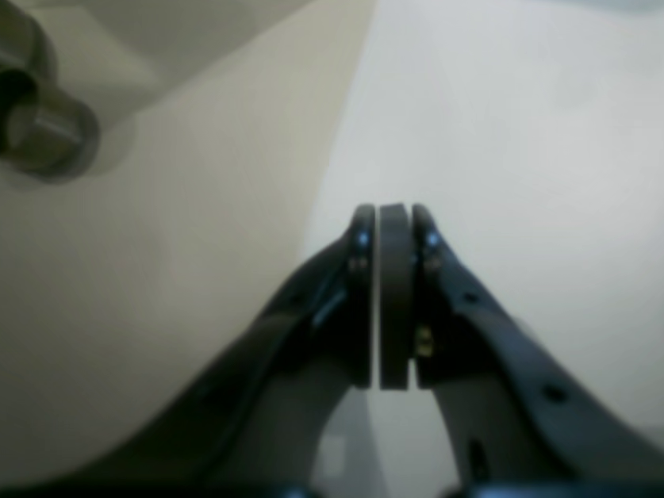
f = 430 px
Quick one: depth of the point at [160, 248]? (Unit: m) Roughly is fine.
0.27 m
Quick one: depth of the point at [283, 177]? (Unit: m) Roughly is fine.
0.25 m
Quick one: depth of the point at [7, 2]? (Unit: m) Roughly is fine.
0.31 m
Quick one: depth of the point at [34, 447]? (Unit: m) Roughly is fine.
0.28 m
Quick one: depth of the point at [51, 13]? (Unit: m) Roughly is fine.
0.33 m
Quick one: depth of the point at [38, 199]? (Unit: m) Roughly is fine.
0.31 m
